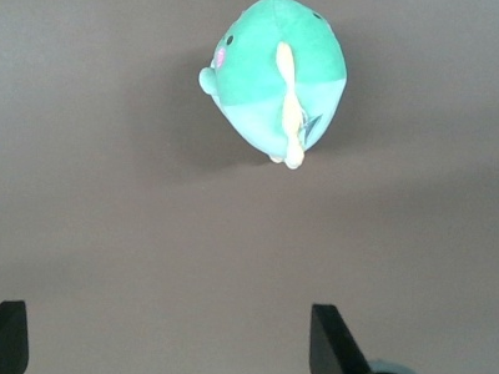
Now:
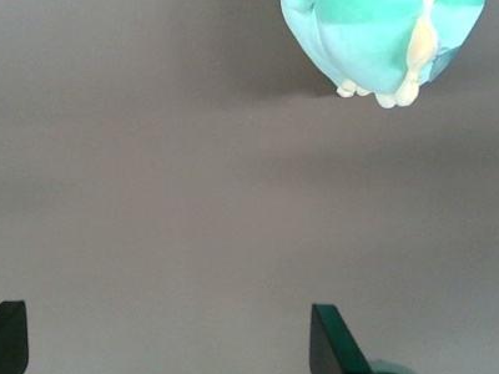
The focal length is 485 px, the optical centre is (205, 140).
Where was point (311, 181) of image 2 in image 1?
[265, 241]
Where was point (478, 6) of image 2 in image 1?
[336, 81]
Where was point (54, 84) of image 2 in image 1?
[32, 175]
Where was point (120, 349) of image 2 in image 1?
out of view
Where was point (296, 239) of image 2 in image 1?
[260, 298]
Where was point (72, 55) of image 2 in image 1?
[46, 149]
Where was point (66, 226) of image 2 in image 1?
[51, 301]
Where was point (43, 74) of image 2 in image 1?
[22, 167]
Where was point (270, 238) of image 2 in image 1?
[235, 298]
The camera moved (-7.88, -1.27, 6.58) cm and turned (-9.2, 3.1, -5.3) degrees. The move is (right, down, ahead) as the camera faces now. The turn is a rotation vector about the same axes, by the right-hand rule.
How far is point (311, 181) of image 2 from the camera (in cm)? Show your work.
In image 1: (265, 241)
Lens distortion: small
Without the rotation = (265, 241) rotated by (9.2, -3.1, 5.3) degrees = (232, 165)
Parallax in x = 232 - 311 = -79 px
Pixels from centre = 232 - 205 = 27 px
Depth = (focal length * move right - pixels from centre * move ahead) / parallax = (485 * (-7.88) - 27 * 6.58) / (-79) = (-3821.8 - 177.66) / (-79) = -3999.46 / (-79) = 50.6 cm
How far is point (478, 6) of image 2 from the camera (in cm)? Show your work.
In image 1: (336, 81)
Lens distortion: small
Without the rotation = (336, 81) rotated by (9.2, -3.1, 5.3) degrees = (320, 13)
Parallax in x = 320 - 478 = -158 px
Pixels from centre = 320 - 205 = 115 px
Depth = (focal length * move right - pixels from centre * move ahead) / parallax = (485 * (-7.88) - 115 * 6.58) / (-158) = (-3821.8 - 756.7) / (-158) = -4578.5 / (-158) = 29.0 cm
